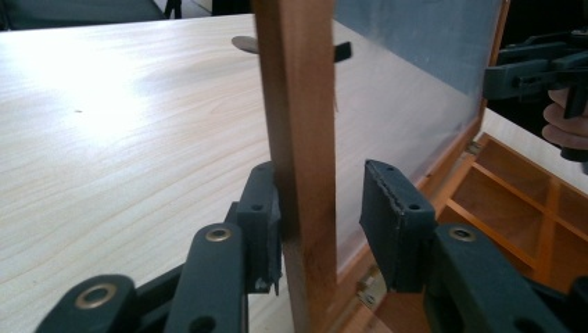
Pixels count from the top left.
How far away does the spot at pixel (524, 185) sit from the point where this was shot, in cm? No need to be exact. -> 25 centimeters
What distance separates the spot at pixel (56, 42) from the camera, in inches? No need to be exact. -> 11 inches
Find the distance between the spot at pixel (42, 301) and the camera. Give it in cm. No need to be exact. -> 14 centimeters
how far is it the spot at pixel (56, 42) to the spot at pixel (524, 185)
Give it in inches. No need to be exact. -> 17 inches
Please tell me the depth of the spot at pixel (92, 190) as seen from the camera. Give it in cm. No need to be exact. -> 19 centimeters
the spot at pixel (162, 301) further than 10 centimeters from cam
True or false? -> false
